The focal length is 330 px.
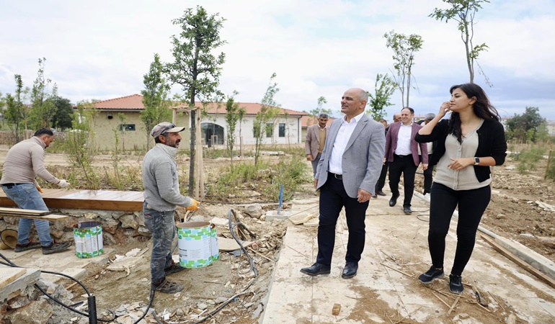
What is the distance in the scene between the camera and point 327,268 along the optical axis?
317 centimetres

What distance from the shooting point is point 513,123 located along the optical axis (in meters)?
34.9

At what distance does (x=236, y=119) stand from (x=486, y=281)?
34.5 ft

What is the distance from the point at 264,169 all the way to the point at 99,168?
4.98 m

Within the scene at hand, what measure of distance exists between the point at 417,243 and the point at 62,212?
535cm

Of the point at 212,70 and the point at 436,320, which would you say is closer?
the point at 436,320

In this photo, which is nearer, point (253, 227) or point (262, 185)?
point (253, 227)

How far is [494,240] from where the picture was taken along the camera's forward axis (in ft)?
14.3

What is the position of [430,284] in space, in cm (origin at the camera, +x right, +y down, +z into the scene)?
(138, 110, 296)

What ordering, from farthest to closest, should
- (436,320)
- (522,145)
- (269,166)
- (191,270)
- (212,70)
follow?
(522,145)
(269,166)
(212,70)
(191,270)
(436,320)

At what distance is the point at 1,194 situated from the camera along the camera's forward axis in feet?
17.9

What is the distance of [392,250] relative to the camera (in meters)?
3.90

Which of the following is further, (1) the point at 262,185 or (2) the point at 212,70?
(1) the point at 262,185

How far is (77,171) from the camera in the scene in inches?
370

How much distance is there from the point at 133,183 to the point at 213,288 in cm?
516

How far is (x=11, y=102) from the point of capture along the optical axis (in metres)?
15.7

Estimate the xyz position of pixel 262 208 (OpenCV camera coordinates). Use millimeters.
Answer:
(-315, 946, 6703)

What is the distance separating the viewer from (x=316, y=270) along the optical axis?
3.13 metres

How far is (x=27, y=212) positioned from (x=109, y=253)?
1.43 m

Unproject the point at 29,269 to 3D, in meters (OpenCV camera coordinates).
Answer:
(-2.01, 0.87, 2.67)

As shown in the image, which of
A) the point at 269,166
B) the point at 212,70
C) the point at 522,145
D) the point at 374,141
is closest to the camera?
the point at 374,141

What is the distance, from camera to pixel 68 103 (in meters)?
33.0

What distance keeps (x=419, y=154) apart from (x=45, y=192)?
20.9 feet
